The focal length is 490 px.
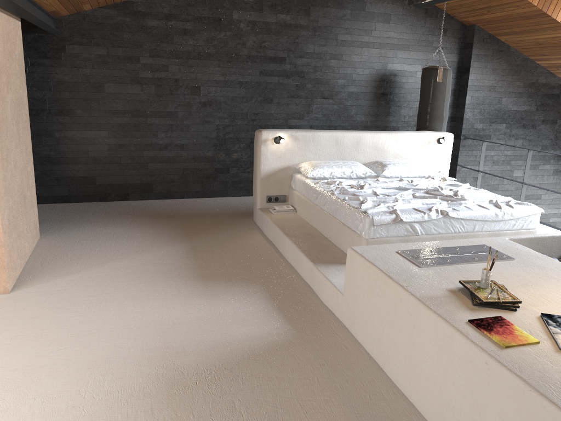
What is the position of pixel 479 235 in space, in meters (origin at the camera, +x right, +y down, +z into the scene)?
(1.77, 0.24, 4.32)

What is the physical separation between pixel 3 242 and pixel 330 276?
8.15ft

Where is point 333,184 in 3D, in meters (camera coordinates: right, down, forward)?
(0.56, -0.26, 5.08)

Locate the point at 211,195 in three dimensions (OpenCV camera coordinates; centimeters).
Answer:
(-99, -20, 702)

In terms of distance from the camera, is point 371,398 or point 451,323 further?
point 371,398

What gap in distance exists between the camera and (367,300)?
3096 mm

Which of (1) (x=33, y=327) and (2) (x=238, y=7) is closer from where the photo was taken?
(1) (x=33, y=327)

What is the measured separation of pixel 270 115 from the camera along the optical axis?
700 centimetres

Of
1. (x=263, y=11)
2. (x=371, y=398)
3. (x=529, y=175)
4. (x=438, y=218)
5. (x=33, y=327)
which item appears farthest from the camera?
(x=529, y=175)

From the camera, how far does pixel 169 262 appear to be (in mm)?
4498

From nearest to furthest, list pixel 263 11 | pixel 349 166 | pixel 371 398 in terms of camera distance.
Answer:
pixel 371 398, pixel 349 166, pixel 263 11

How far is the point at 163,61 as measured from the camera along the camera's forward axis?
250 inches

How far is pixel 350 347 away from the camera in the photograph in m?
3.17

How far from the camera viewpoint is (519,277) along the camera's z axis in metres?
2.92

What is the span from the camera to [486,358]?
80.9 inches

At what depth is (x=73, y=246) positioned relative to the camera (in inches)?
190

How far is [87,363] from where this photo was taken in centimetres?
288

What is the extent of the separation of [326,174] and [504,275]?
2.69 meters

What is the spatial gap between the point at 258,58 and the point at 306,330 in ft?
14.7

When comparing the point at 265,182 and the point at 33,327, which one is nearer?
the point at 33,327

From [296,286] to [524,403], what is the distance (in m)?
2.36

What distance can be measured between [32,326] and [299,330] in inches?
71.2

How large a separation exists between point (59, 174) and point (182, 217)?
1.79 metres
